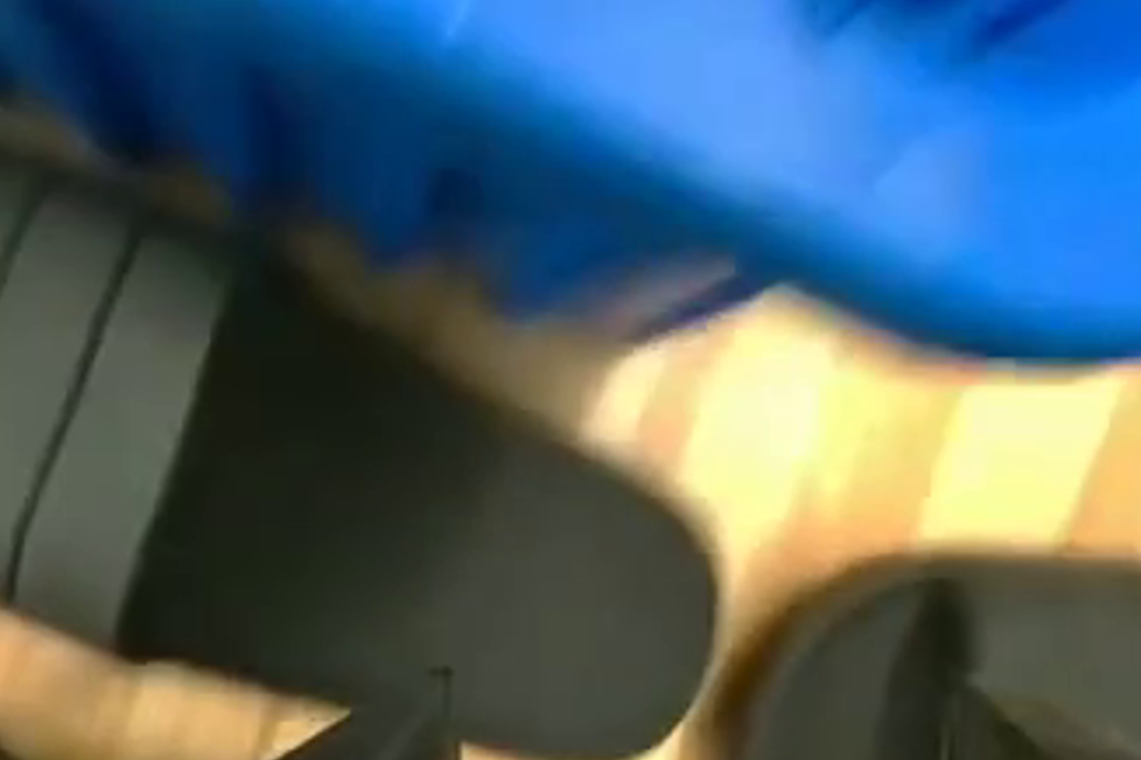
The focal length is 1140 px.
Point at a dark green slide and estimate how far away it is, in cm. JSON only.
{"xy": [15, 372], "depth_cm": 21.6}
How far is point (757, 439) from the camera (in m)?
0.30
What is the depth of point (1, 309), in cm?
21.6
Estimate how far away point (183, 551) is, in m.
0.23
